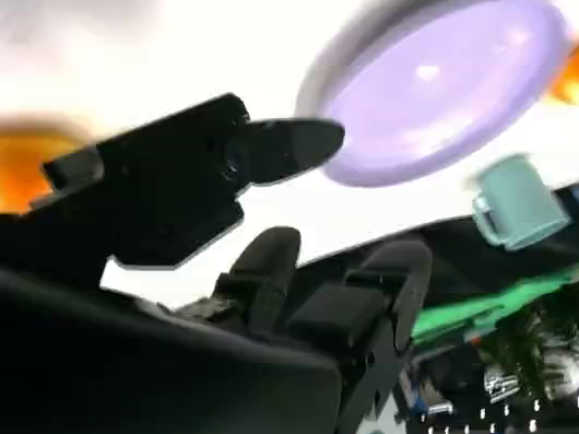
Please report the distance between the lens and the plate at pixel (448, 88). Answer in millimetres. 333 millimetres, roughly.
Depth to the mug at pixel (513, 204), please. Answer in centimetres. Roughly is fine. 51 centimetres.
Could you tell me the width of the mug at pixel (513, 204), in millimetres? I'd put it at 94 millimetres.
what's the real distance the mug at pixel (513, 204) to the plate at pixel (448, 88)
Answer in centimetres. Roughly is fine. Estimated: 23 centimetres.
